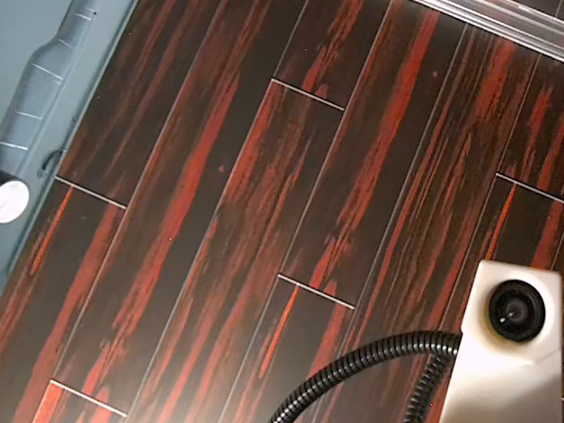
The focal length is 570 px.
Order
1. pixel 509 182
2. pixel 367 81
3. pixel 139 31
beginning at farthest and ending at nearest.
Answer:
1. pixel 139 31
2. pixel 367 81
3. pixel 509 182

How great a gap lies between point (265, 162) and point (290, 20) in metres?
0.198

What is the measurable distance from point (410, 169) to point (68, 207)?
47.5 cm

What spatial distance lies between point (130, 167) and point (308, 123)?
0.254 meters

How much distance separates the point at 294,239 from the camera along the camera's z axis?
0.810 m

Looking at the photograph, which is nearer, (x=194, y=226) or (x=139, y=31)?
(x=194, y=226)

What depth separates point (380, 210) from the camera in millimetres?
780

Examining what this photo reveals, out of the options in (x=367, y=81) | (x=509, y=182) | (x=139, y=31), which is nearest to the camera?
(x=509, y=182)

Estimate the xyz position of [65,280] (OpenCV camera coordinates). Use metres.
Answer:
(-0.272, 0.085, 0.899)

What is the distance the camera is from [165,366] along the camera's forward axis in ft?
2.761

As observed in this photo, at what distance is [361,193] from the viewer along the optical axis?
791mm

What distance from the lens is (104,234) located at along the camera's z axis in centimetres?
89.2

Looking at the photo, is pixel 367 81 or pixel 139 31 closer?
pixel 367 81

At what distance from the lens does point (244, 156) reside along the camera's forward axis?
2.778ft

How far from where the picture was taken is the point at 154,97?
898mm

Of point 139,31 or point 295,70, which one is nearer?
point 295,70

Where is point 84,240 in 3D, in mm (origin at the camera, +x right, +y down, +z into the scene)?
(-249, 36, 898)

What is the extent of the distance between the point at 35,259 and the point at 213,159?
0.269 m

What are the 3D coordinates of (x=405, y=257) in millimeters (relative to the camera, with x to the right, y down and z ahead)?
(169, 59, 762)

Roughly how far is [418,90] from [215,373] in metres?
0.450

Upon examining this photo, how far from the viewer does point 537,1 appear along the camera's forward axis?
68.2cm

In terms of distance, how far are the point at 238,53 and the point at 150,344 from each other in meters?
0.394

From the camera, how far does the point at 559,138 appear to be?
718mm
